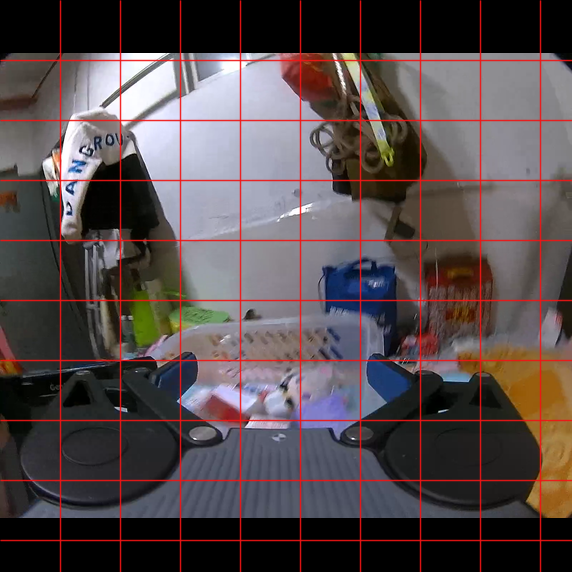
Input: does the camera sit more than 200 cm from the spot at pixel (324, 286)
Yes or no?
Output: no
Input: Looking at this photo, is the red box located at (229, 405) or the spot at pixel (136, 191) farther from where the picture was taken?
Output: the spot at pixel (136, 191)
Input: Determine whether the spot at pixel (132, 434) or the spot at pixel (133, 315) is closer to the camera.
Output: the spot at pixel (132, 434)
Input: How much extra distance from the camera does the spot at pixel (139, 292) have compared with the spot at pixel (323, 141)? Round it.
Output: roughly 39 cm
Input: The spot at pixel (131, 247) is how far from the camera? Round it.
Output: roughly 109 cm
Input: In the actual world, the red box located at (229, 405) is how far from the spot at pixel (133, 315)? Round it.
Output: roughly 101 cm
